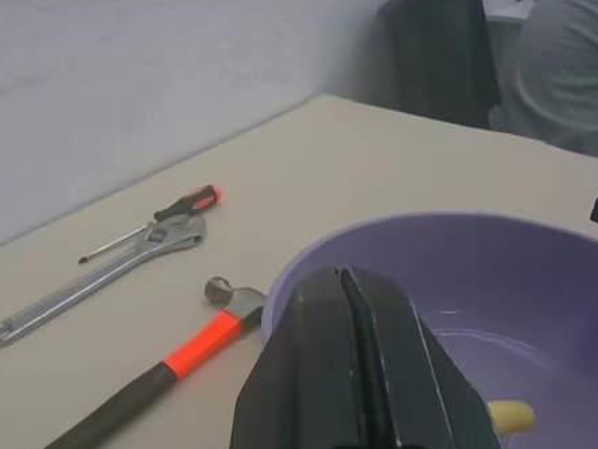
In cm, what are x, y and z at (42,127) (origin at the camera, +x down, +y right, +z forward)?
(-10.4, -27.5, 57.4)

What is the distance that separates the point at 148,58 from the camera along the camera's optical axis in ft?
2.115

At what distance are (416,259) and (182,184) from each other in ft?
1.518

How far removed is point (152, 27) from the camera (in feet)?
2.089

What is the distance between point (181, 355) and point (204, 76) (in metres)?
0.446

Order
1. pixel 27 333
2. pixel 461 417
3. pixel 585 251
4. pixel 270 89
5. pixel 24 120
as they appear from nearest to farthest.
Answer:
pixel 461 417, pixel 585 251, pixel 27 333, pixel 24 120, pixel 270 89

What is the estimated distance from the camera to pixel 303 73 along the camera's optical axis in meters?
0.848

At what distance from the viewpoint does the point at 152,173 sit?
690 millimetres

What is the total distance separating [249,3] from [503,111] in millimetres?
492

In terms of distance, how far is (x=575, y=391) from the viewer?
20.6 centimetres

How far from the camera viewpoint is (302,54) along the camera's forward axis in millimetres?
836

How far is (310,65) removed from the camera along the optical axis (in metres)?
0.855

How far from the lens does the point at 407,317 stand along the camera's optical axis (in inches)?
2.86

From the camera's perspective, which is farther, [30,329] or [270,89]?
[270,89]

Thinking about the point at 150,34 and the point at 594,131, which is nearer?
the point at 150,34

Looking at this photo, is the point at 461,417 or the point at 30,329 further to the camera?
the point at 30,329

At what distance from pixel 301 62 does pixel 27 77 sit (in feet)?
1.362

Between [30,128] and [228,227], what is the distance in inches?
9.40

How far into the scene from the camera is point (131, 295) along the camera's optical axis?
0.458m

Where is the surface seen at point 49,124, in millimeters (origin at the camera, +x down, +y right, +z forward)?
(-108, -270, 579)

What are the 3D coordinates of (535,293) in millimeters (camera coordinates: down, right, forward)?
(29, 101, 223)

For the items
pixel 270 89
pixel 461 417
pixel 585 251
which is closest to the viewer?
pixel 461 417

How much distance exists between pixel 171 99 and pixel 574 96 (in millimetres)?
621
